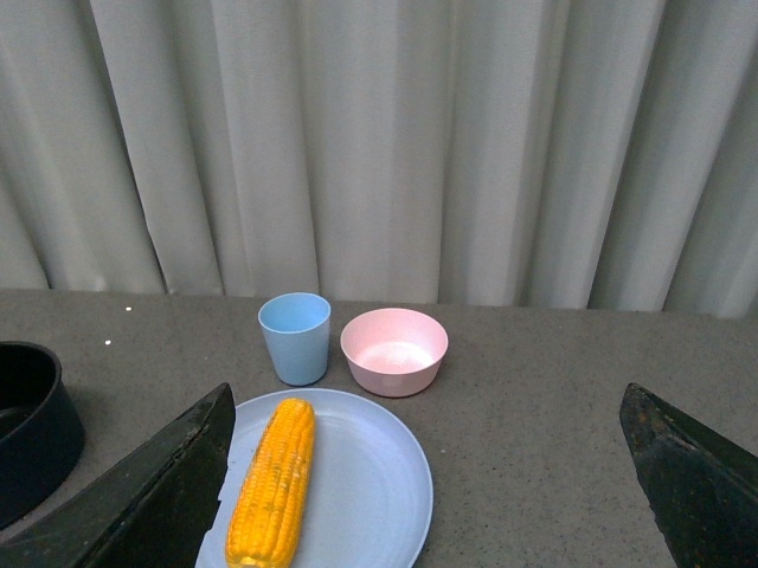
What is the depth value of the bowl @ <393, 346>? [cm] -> That's 58.1 cm.
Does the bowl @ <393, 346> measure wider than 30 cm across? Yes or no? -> No
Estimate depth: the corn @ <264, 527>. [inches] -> The camera is 12.9 in from the corn @ <264, 527>.
